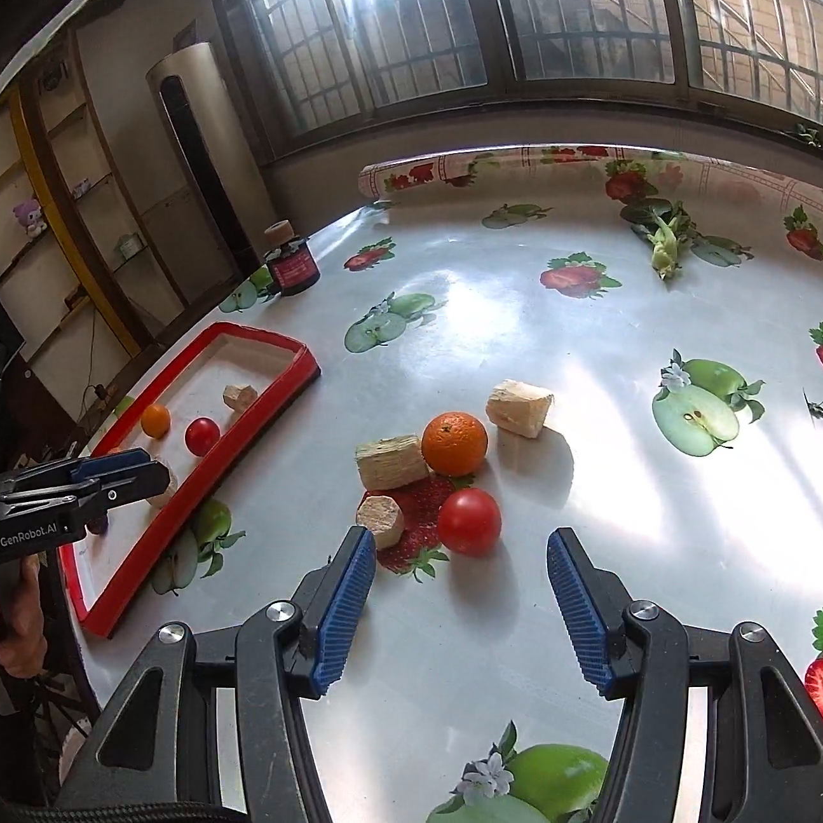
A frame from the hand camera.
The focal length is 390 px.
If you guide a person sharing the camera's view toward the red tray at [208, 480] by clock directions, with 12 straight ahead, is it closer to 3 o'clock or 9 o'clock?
9 o'clock
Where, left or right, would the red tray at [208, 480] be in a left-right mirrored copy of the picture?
right
